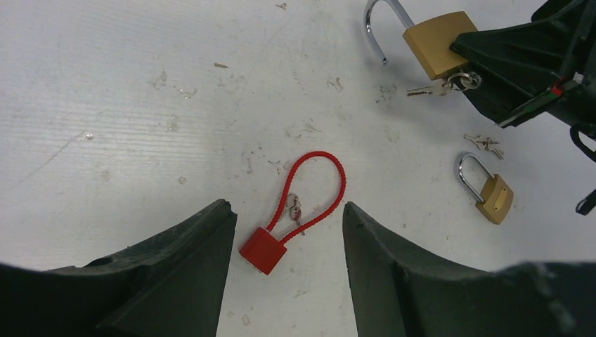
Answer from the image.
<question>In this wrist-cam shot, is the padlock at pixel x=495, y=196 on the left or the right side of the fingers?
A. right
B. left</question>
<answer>A</answer>
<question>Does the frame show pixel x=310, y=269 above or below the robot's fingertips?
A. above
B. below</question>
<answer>B</answer>
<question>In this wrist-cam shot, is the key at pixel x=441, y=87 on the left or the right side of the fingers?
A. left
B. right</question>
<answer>B</answer>
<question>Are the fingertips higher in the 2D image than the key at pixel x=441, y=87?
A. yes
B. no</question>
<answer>B</answer>
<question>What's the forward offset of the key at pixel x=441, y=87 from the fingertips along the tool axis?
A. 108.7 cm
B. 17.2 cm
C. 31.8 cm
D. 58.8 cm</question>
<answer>B</answer>
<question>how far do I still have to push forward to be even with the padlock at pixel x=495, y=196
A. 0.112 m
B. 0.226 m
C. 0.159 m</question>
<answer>C</answer>
